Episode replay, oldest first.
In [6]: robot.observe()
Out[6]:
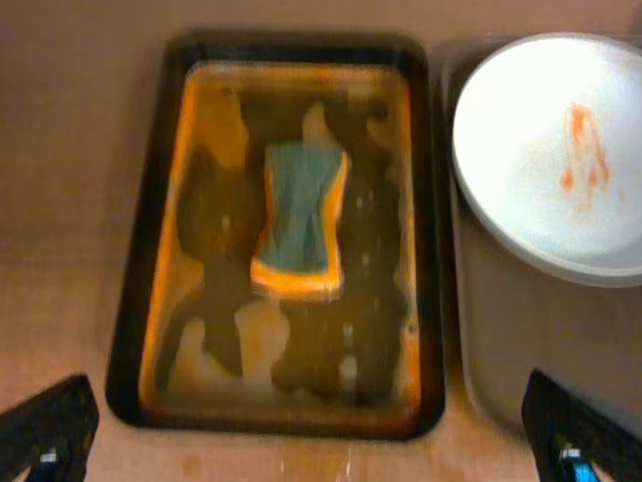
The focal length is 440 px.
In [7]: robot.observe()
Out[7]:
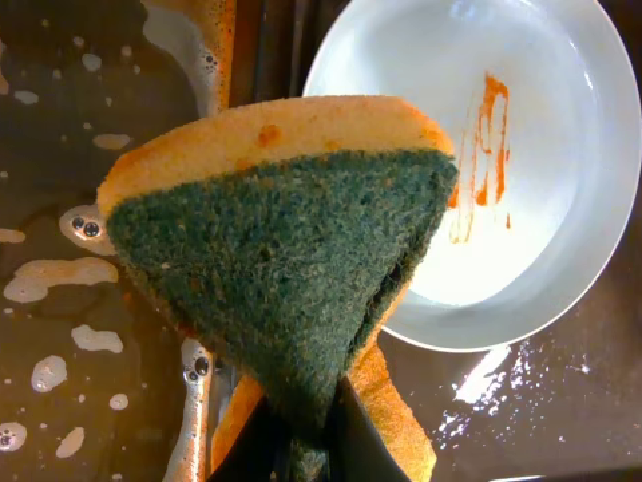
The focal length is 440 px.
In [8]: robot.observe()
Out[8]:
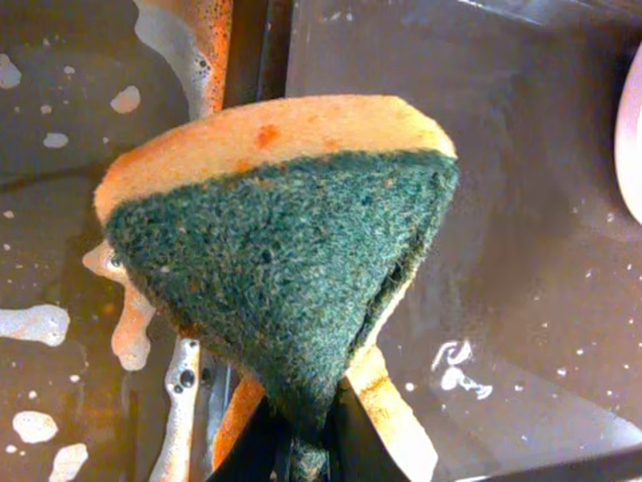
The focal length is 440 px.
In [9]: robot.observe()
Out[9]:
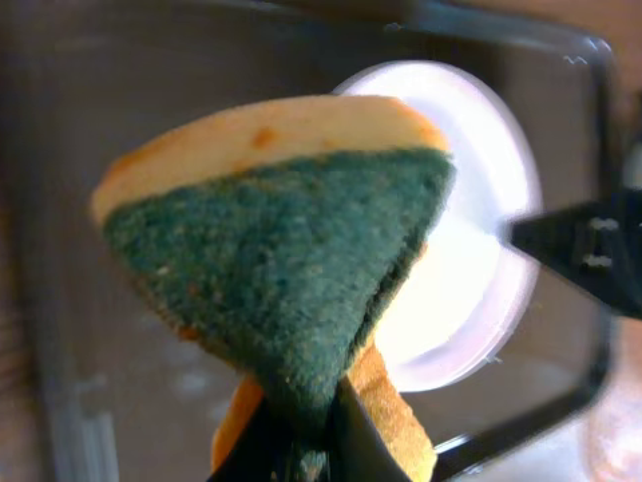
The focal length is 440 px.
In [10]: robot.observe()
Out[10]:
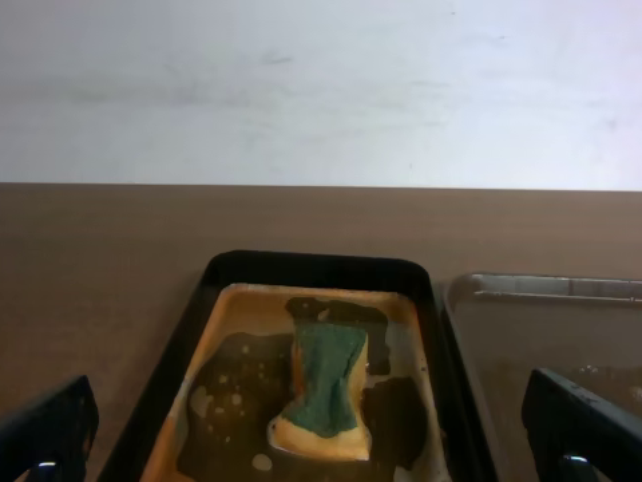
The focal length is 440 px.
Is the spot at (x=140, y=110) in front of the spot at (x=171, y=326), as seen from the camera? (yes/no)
no
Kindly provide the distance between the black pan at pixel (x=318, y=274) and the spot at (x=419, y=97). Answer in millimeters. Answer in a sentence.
The estimated distance from the spot at (x=419, y=97) to the black pan at pixel (x=318, y=274) is 308 mm.
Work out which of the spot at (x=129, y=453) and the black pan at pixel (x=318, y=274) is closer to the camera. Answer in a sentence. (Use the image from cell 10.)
The spot at (x=129, y=453) and the black pan at pixel (x=318, y=274) differ in depth, and the closer of them is the spot at (x=129, y=453).
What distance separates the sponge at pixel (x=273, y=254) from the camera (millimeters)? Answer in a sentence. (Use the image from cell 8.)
The image puts the sponge at pixel (x=273, y=254) at a depth of 67 mm.
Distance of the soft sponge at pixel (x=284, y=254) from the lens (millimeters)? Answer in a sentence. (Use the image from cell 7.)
The distance from the camera to the soft sponge at pixel (x=284, y=254) is 67 mm.
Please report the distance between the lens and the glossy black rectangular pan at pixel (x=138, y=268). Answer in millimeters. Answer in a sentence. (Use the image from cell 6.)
The glossy black rectangular pan at pixel (x=138, y=268) sits 282 mm from the camera.
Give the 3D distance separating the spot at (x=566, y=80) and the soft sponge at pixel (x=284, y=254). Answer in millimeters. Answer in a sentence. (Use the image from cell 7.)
The actual distance between the spot at (x=566, y=80) and the soft sponge at pixel (x=284, y=254) is close to 227 mm.
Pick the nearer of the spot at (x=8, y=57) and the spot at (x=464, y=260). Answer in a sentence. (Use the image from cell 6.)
In the depth comparison of the spot at (x=8, y=57) and the spot at (x=464, y=260), the closer one is the spot at (x=464, y=260).
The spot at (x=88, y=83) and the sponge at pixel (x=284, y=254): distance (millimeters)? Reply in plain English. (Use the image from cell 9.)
Straight-line distance, the spot at (x=88, y=83) to the sponge at pixel (x=284, y=254): 158 mm.
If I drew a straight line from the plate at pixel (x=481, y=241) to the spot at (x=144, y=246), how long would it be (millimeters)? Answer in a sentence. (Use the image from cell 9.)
The 3D distance between the plate at pixel (x=481, y=241) and the spot at (x=144, y=246) comes to 259 mm.
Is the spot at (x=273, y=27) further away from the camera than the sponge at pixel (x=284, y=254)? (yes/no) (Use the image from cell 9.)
yes
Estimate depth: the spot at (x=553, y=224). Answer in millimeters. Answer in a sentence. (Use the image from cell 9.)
Along the camera's viewing axis, the spot at (x=553, y=224) is 273 mm out.
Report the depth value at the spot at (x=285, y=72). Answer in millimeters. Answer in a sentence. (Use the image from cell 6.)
The camera depth at the spot at (x=285, y=72) is 346 mm.
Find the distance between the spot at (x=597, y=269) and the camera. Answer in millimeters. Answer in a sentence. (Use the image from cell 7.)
The camera sees the spot at (x=597, y=269) at a depth of 236 mm.
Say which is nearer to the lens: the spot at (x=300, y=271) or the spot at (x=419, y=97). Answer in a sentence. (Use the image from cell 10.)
Comparing the spot at (x=300, y=271) and the spot at (x=419, y=97), the smaller distance from the camera belongs to the spot at (x=300, y=271).
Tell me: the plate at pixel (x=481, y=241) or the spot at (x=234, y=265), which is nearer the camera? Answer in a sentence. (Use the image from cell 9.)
Of the plate at pixel (x=481, y=241) and the spot at (x=234, y=265), the one in front from the camera's view is the spot at (x=234, y=265).
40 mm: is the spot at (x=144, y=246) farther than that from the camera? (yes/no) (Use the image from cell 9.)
yes
